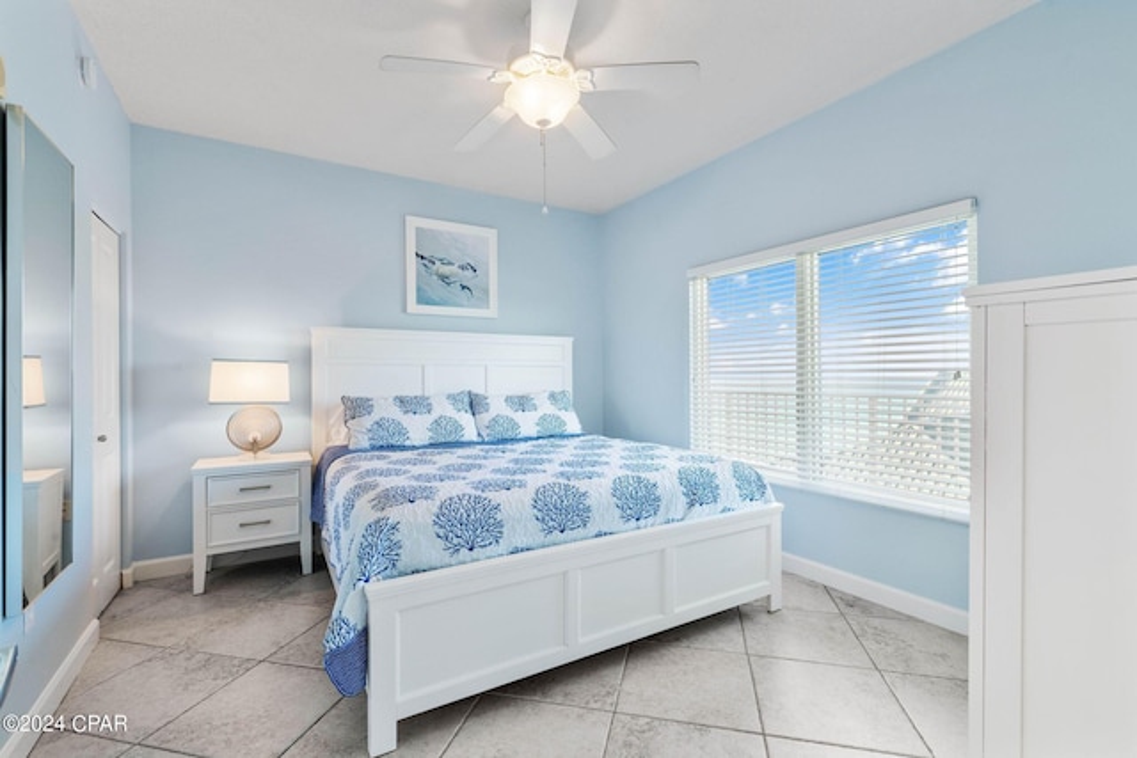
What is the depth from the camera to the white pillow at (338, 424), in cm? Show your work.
Edges: (339, 402), (339, 445)
Actual size across the line of sight ≈ 29.1 cm
Apparent size = 445 − 402 = 43 px
Focal length ≈ 520 px
Distance = focal length × actual size ÷ apparent size = 520 × 29.1 ÷ 43 = 351.9 cm
